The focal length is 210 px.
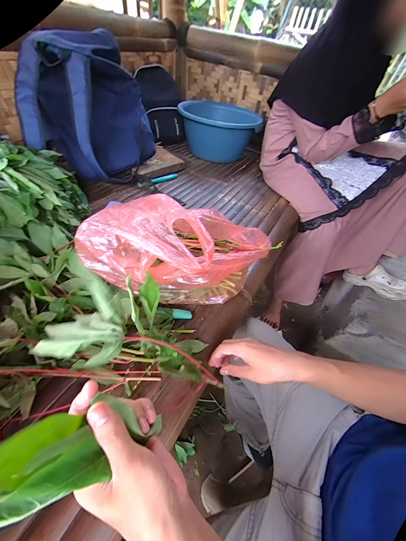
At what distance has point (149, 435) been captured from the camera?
0.634 ft

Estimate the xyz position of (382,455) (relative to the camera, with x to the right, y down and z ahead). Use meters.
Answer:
(0.249, 0.256, 0.292)

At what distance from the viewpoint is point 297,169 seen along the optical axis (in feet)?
2.545

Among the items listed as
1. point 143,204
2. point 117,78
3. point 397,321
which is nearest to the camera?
point 143,204

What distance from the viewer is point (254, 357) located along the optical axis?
34.9cm

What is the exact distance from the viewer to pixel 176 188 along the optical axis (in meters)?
0.813

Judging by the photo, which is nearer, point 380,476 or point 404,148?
point 380,476

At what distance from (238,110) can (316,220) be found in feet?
2.288

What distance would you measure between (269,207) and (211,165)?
1.244ft

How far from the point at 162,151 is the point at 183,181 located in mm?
178

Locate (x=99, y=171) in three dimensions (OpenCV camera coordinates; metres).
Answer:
(-0.341, -0.327, 0.695)

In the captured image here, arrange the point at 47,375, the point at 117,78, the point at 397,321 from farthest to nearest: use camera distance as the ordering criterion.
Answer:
the point at 397,321 → the point at 117,78 → the point at 47,375

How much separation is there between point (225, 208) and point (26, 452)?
74.3 cm

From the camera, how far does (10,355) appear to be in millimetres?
356

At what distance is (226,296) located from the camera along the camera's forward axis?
473mm

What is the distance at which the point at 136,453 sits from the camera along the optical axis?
17.2cm

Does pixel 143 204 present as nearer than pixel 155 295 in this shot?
No

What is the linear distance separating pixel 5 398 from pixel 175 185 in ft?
2.473

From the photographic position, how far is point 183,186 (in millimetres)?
829

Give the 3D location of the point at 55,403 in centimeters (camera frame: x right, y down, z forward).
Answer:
(-24.2, 21.8, 34.5)

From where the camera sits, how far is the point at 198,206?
2.530 feet

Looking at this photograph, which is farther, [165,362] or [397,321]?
[397,321]

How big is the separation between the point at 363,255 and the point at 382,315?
0.825 ft
